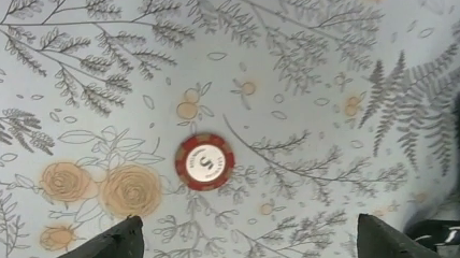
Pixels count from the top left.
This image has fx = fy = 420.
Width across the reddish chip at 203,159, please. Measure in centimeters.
I'd estimate 3.9 cm.
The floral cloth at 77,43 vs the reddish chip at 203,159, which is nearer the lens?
Should be the floral cloth.
